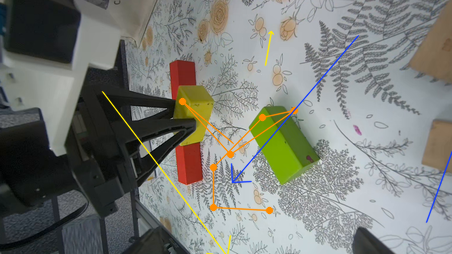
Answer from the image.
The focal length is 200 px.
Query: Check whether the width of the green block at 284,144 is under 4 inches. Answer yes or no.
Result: yes
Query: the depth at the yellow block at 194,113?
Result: about 8.3 inches
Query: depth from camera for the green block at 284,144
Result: about 6.6 inches
